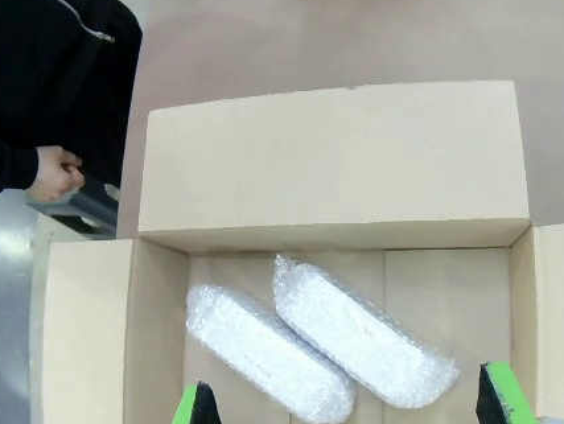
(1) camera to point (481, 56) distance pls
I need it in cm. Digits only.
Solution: 49.3
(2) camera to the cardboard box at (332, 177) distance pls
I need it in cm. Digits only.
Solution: 39.1
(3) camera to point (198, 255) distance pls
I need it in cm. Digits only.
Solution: 51.6
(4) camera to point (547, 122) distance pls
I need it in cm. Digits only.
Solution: 45.4
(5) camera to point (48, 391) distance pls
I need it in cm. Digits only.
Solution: 43.1
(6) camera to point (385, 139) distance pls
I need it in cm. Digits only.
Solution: 38.6
